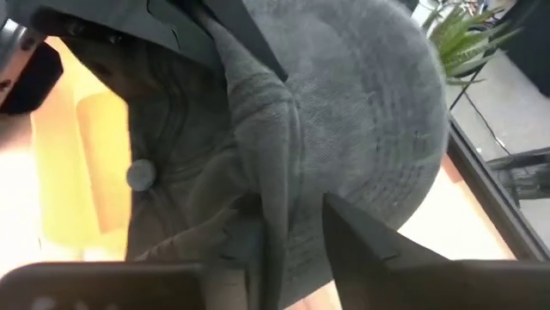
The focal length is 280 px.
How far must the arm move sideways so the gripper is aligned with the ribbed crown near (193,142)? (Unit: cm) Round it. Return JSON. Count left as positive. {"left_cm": 5}
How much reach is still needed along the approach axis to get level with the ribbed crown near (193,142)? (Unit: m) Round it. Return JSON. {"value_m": 0.02}
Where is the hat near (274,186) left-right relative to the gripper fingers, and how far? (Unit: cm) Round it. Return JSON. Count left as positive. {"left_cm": 1}
